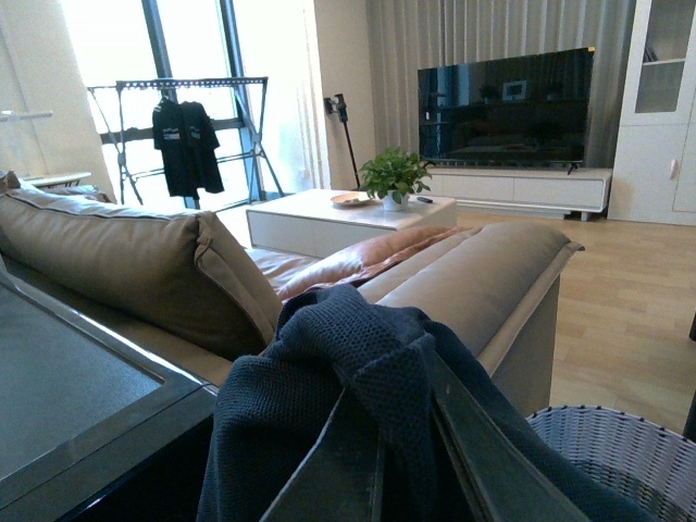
Operator: How far into the scene is the woven basket, counting from the camera?
Robot: approximately 90.3 cm
Operator: In terms of distance from the camera, does the clothes at [284, 413] exceed the spot at pixel [526, 250]? Write 1 for yes and 0 for no.
Robot: 0
Operator: Do you see a tan sofa anywhere? Write 1 for yes and 0 for no.
Robot: 1
